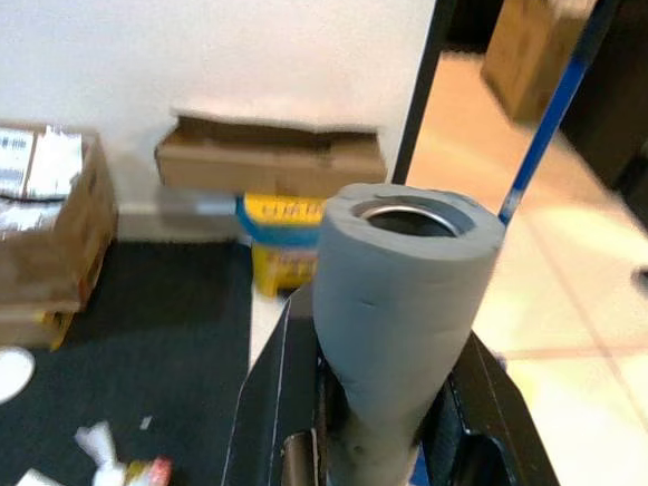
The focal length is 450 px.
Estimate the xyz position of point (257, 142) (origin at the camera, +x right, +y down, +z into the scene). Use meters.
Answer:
(-0.133, -0.201, 0.902)

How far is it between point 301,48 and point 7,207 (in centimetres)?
61.8

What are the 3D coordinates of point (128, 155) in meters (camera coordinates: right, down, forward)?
(-0.427, -0.192, 0.993)

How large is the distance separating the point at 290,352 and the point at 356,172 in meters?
0.805

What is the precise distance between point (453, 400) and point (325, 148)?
862mm

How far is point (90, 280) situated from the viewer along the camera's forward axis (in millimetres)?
932

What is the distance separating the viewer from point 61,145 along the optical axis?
924 mm

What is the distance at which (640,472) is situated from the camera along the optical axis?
887 mm

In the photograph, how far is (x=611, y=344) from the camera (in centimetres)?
108.1

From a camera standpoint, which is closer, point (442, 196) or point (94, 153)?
point (442, 196)

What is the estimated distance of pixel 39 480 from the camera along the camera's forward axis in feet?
2.503

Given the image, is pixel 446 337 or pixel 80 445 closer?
pixel 446 337

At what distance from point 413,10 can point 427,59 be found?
0.104 metres

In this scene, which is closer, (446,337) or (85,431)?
(446,337)

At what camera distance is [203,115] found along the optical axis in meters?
0.917

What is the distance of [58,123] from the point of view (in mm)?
927

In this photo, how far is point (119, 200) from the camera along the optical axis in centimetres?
107.6
